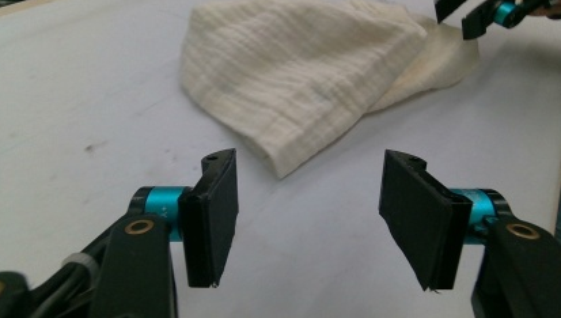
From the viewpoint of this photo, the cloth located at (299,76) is 21.6 cm away.
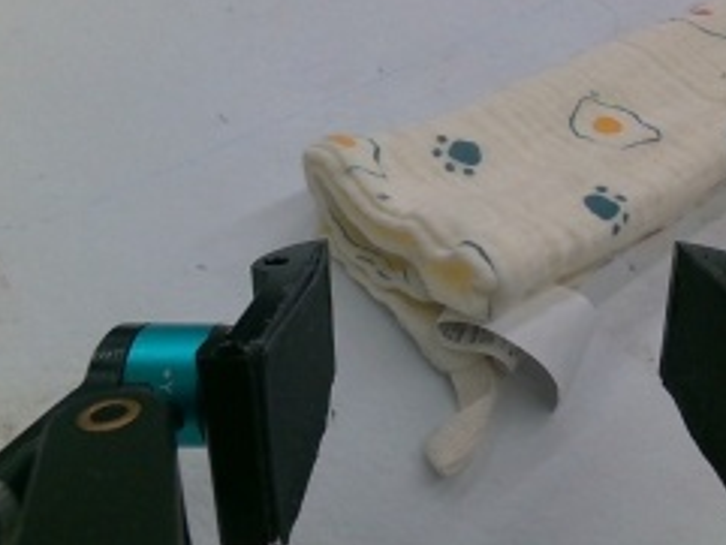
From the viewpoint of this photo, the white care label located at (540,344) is 15.8 cm away.
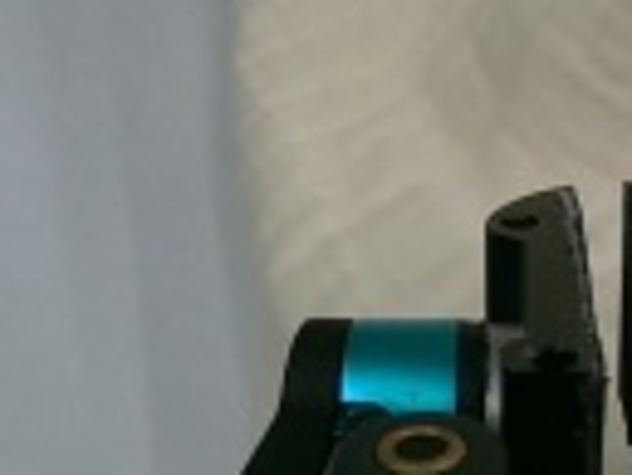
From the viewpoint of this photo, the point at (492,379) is 7.8 cm away.
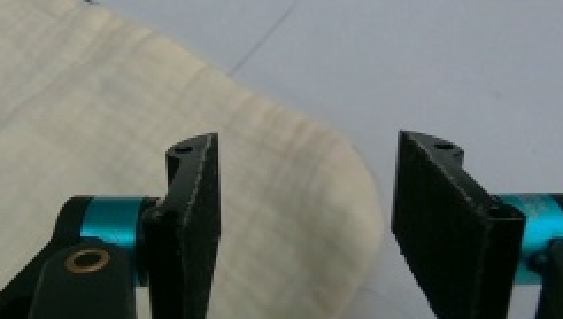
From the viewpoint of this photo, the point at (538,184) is 15.6 cm away.
